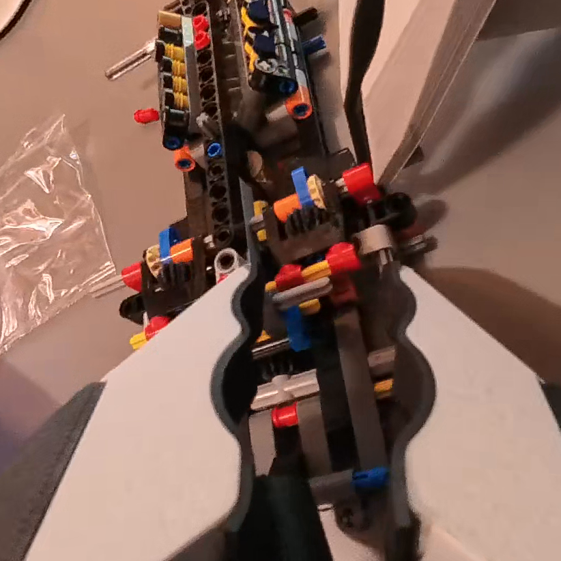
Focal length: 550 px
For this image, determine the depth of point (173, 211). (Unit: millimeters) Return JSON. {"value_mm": 229}
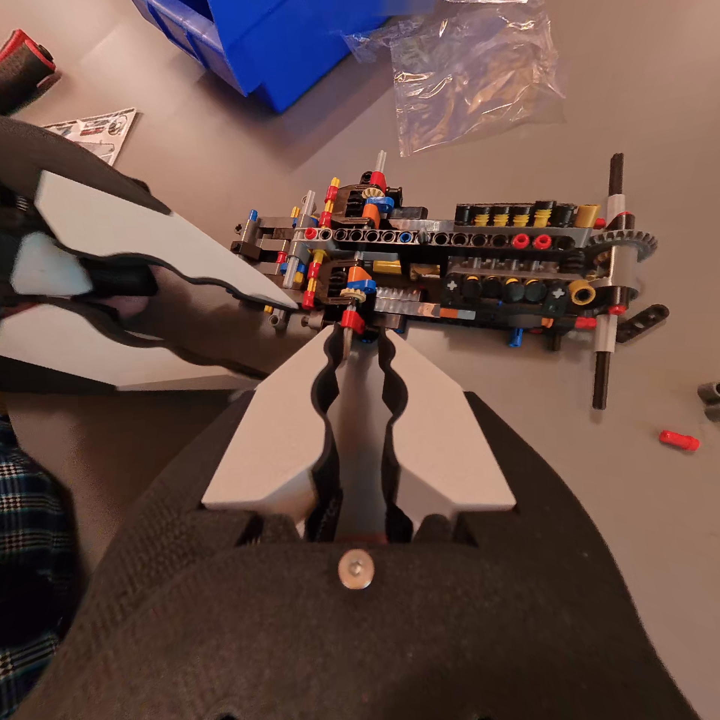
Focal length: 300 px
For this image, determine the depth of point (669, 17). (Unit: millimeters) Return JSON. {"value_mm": 176}
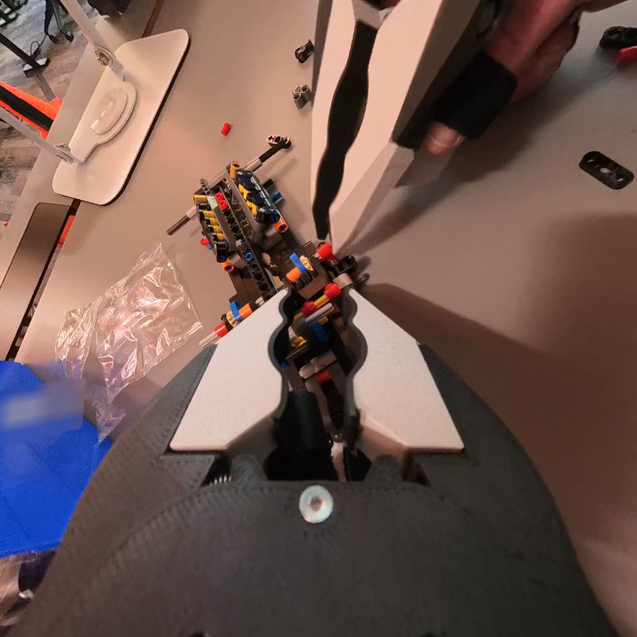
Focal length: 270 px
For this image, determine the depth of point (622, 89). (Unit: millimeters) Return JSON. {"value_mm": 136}
